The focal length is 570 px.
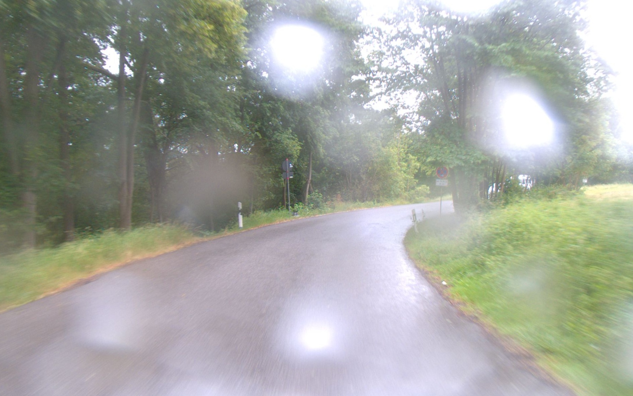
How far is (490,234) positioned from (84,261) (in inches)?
332

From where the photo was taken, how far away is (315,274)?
35.5 ft

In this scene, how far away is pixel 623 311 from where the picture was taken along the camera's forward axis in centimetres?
634

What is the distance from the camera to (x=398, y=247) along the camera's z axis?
56.7ft

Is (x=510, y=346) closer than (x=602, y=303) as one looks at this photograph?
Yes

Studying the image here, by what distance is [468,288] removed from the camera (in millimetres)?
9412

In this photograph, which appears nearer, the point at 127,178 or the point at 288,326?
the point at 288,326

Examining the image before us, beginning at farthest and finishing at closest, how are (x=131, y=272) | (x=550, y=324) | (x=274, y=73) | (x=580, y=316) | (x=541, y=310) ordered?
(x=274, y=73), (x=131, y=272), (x=541, y=310), (x=550, y=324), (x=580, y=316)

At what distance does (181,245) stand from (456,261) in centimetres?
779

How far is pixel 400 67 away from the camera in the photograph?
1882 centimetres

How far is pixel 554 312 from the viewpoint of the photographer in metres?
7.19

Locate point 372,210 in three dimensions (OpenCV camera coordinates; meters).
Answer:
(3.76, 0.81, 38.72)

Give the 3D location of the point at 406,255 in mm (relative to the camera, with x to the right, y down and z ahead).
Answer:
(2374, 1433, 15143)

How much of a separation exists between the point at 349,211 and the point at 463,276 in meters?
26.3

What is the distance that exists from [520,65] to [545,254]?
10.1m

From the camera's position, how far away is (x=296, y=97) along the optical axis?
3257 cm

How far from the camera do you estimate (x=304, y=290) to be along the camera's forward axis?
9116mm

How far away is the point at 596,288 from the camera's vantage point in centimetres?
714

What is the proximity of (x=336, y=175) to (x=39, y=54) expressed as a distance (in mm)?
38940

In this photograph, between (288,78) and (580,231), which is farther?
(288,78)

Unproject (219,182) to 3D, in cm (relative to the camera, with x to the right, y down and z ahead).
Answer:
(-640, -95, 3790)

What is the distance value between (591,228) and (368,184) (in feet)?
148

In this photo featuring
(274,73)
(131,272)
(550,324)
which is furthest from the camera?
(274,73)
